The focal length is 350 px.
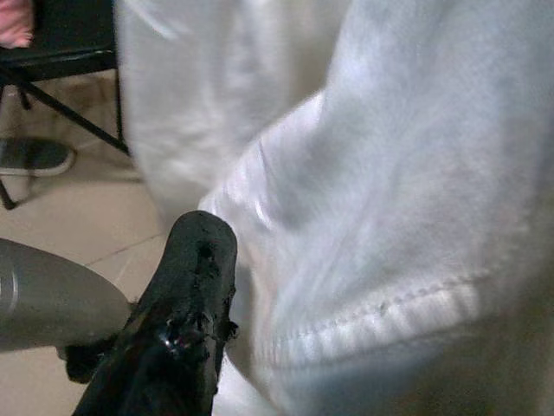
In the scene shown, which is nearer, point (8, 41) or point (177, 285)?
point (177, 285)

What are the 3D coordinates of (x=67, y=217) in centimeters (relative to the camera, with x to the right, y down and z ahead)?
(-53.0, 3.0, 87.1)

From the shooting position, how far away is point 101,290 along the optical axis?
0.42 m

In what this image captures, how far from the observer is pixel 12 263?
311mm

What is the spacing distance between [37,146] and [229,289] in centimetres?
110.4

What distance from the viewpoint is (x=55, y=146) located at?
3.148ft

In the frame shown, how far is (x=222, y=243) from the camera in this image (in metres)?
0.08

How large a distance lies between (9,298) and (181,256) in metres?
0.31

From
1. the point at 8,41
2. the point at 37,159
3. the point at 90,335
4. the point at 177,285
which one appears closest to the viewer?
the point at 177,285

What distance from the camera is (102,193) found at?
90.6cm

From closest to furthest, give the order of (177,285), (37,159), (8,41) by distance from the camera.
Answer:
(177,285) < (8,41) < (37,159)

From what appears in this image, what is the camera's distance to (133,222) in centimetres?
87.4

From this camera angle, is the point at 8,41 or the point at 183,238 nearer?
the point at 183,238

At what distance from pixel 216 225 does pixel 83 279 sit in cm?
37.7

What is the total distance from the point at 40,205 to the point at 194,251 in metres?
1.00

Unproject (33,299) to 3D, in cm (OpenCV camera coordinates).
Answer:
(-22.4, 8.5, 31.7)

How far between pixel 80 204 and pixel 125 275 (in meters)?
0.23

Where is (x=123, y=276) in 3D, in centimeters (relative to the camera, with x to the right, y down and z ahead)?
(-36.4, 16.5, 81.7)

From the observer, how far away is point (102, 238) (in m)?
0.85

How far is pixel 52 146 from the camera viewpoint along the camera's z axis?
95.7cm

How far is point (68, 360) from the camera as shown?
0.40m

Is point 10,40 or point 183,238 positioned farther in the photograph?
point 10,40

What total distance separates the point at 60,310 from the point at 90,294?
0.159 feet
